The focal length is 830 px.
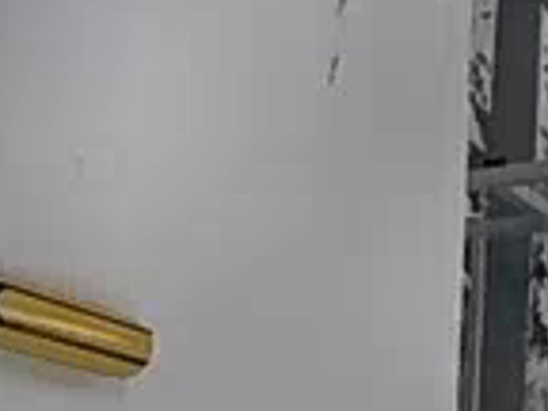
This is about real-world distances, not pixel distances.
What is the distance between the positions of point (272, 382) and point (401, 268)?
11.9 centimetres

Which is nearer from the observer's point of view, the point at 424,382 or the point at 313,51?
the point at 313,51

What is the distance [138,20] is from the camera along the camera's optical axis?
0.304 metres

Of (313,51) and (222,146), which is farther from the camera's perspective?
(313,51)

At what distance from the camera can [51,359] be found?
0.785ft

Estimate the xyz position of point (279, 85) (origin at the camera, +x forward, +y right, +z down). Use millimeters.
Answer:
(368, 1, -52)

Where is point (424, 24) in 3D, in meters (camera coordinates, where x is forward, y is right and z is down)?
(0.477, 0.081, -0.100)

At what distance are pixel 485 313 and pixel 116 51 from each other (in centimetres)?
212.1

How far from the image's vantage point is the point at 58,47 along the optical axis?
272 mm

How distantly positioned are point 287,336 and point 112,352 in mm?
118

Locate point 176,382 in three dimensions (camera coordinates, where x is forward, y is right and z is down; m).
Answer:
(0.298, -0.036, 0.064)

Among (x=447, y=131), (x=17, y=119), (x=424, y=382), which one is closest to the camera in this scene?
(x=17, y=119)

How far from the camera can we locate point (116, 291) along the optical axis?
27.9 cm

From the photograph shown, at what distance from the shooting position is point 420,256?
1.476ft

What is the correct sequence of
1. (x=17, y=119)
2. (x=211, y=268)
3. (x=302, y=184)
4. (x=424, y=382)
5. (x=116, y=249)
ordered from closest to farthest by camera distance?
1. (x=17, y=119)
2. (x=116, y=249)
3. (x=211, y=268)
4. (x=302, y=184)
5. (x=424, y=382)

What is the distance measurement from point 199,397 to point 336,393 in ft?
0.293

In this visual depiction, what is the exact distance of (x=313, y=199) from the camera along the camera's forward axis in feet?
1.243

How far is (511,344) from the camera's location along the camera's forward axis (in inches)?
94.78

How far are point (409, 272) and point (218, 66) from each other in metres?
0.164

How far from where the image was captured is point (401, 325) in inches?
16.87

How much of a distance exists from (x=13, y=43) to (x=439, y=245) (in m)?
0.283

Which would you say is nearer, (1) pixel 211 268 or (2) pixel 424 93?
(1) pixel 211 268

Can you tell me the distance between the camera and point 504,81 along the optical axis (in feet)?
8.466
